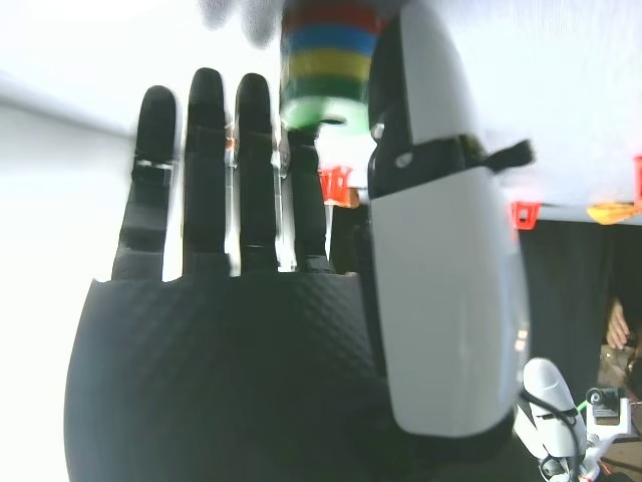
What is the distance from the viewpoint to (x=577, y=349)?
30.14 inches

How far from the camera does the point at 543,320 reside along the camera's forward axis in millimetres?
764

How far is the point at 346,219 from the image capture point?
1.984ft

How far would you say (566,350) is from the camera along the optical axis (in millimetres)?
764

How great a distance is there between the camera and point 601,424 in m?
0.356
